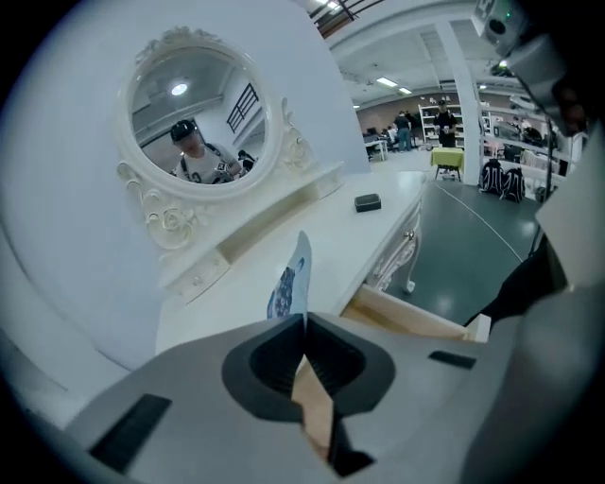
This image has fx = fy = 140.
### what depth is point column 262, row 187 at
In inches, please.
18.8

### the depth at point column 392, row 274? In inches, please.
15.2

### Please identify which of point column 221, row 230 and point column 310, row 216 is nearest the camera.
point column 221, row 230

